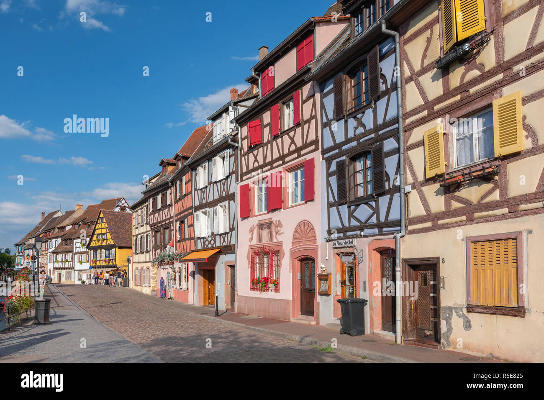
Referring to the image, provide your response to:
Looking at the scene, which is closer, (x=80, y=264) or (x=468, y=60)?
(x=468, y=60)

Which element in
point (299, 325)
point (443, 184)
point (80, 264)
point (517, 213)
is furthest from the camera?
point (80, 264)

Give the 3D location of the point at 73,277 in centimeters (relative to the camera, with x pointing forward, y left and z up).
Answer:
(7575, 3026, -1174)

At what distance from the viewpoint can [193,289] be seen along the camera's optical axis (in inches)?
1140

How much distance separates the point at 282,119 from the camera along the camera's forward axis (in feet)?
63.2

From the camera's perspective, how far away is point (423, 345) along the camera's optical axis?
11320mm

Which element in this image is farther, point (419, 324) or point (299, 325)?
point (299, 325)

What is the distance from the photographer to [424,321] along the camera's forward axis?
11.8 m

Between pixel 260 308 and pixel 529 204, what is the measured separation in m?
13.0

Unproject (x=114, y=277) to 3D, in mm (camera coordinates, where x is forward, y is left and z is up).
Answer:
(56500, 17870, -8757)

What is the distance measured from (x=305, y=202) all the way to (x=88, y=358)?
9132 mm

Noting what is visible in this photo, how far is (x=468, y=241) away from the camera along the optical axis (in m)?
10.3

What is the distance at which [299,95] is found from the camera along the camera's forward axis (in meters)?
17.9

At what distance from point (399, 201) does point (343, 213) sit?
2762mm

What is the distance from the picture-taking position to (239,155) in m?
22.6

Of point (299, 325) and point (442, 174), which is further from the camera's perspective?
point (299, 325)

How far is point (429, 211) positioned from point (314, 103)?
6907 millimetres

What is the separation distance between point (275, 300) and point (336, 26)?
10367 millimetres

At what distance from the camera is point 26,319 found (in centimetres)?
1972

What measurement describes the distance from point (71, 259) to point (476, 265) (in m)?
75.6

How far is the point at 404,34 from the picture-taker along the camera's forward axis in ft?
41.2

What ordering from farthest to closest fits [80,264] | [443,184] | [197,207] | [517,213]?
[80,264] → [197,207] → [443,184] → [517,213]

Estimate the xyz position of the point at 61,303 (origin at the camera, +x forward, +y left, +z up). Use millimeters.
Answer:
(28531, 12044, -5932)
